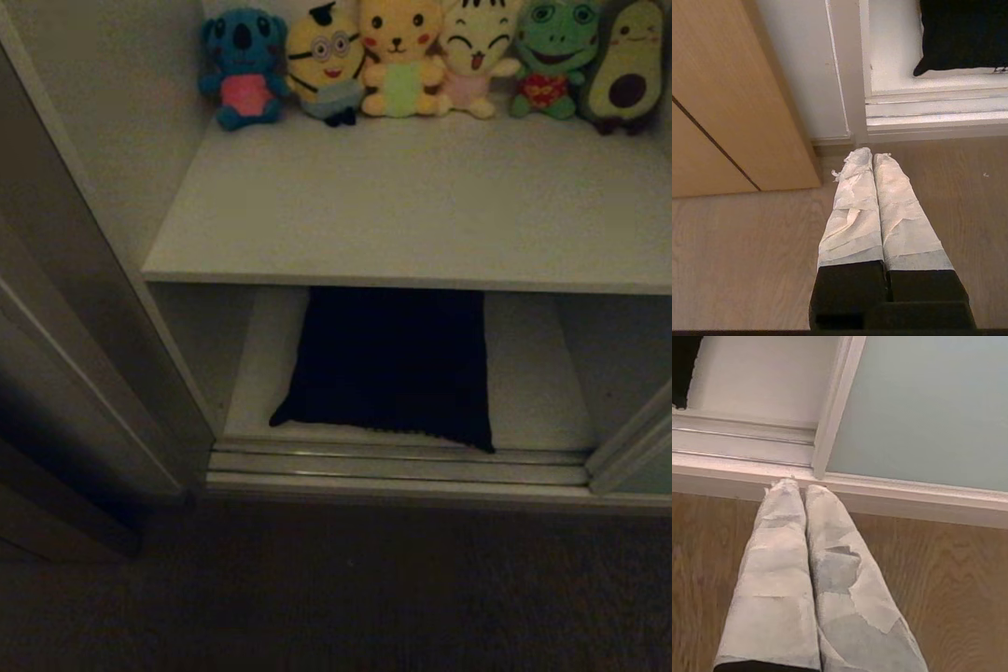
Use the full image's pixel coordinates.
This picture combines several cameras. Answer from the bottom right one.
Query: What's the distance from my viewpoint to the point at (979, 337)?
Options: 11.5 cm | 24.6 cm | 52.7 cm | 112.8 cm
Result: 52.7 cm
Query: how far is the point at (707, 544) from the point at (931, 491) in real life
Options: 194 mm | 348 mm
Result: 348 mm
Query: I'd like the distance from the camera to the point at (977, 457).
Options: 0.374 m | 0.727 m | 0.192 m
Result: 0.727 m
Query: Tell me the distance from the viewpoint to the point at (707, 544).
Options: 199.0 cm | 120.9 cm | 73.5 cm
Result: 73.5 cm
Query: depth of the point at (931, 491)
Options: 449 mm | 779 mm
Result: 779 mm
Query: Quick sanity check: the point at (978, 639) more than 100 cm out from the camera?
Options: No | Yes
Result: No
